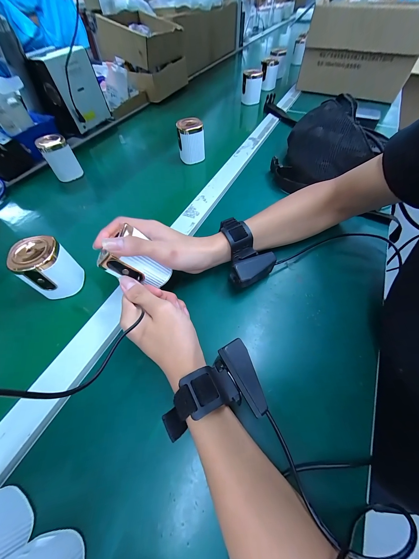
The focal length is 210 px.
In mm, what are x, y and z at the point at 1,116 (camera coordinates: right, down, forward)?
(-440, -344, 439)

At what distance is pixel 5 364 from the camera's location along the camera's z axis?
57.3 cm

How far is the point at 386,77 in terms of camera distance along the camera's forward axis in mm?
608

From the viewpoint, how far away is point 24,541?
167mm

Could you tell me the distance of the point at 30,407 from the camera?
226mm

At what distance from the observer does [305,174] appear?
15.91 inches

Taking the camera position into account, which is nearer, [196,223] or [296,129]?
[196,223]

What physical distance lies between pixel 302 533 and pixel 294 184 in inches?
18.10

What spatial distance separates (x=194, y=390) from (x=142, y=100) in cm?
88.4

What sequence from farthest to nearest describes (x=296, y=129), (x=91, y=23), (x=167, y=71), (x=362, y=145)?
1. (x=91, y=23)
2. (x=167, y=71)
3. (x=296, y=129)
4. (x=362, y=145)

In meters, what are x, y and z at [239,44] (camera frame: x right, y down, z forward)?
(0.162, -1.263, 1.117)

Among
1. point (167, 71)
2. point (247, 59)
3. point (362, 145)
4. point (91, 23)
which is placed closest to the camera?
point (362, 145)

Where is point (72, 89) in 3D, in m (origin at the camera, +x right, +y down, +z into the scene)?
(-0.330, -0.457, 0.500)

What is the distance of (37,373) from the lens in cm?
61.9

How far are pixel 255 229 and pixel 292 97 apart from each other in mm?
715

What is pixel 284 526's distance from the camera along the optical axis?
0.137m

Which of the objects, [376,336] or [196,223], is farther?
[196,223]

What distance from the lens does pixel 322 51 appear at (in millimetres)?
637

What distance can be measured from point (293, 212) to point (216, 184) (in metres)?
0.200

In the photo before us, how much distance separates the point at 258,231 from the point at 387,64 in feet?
2.490

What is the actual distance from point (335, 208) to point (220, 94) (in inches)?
36.00

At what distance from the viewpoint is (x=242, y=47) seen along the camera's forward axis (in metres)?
1.154

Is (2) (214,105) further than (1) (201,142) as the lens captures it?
Yes
